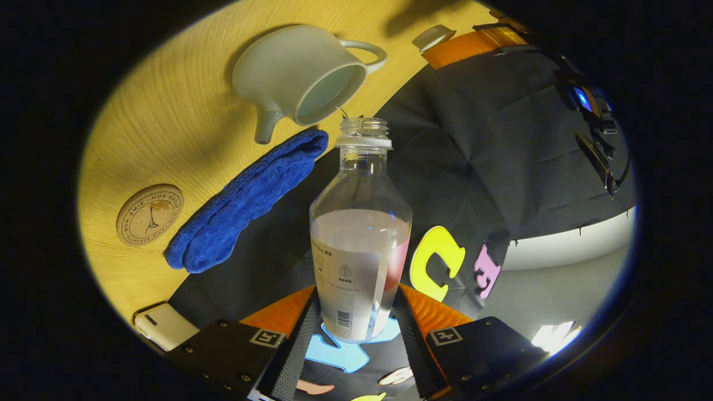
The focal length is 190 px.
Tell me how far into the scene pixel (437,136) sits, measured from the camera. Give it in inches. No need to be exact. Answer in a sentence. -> Its depth is about 23 in.
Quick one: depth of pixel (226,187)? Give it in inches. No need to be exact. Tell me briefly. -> 9 in.
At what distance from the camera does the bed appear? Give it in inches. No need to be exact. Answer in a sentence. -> I'd need a view that shows the bed, and this one doesn't.
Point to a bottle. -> (359,241)
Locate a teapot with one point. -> (298,78)
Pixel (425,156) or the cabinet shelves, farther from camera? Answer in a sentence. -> I can't spot any cabinet shelves.
